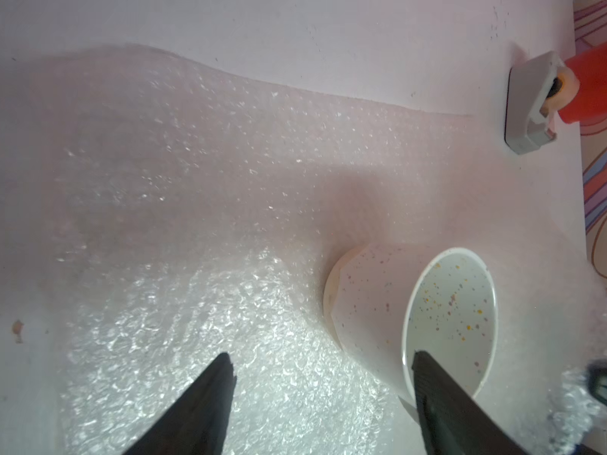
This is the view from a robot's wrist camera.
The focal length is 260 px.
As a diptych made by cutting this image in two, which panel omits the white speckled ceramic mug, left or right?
left
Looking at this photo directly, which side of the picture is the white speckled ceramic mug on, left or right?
right
